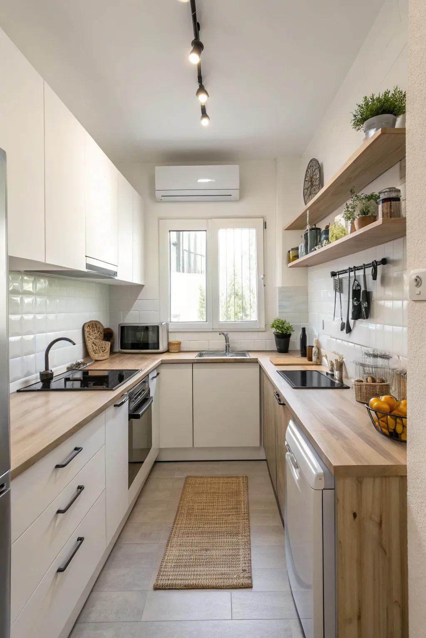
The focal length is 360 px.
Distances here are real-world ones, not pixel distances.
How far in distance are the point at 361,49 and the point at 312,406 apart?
6.43 feet

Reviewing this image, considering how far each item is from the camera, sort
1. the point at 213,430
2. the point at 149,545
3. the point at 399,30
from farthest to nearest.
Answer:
1. the point at 213,430
2. the point at 149,545
3. the point at 399,30

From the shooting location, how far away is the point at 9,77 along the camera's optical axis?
1359mm

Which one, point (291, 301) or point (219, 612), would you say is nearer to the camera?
point (219, 612)

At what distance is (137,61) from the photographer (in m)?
2.10

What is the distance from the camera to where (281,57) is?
2.09m

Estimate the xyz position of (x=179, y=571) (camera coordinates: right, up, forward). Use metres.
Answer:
(-0.17, -1.30, 1.88)

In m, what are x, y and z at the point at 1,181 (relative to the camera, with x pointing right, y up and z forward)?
(-0.56, 0.36, 0.96)

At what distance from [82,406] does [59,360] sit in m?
0.98

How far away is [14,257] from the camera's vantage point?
1464 millimetres

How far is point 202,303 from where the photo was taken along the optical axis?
3.74m

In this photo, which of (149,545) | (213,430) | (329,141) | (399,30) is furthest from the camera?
(213,430)

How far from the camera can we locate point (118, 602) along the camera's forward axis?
1688 mm

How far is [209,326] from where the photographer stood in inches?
146

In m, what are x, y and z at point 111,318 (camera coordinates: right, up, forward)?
(-1.05, 0.01, 3.76)

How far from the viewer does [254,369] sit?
10.4 feet

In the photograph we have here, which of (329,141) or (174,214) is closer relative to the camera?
(329,141)

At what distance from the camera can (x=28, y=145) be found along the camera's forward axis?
1.50 meters

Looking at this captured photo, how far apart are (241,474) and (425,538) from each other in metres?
2.17

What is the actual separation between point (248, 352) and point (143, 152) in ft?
7.03

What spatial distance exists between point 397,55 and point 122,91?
1.64 metres

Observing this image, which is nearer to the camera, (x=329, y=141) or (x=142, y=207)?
(x=329, y=141)

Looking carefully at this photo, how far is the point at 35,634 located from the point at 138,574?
0.79 meters
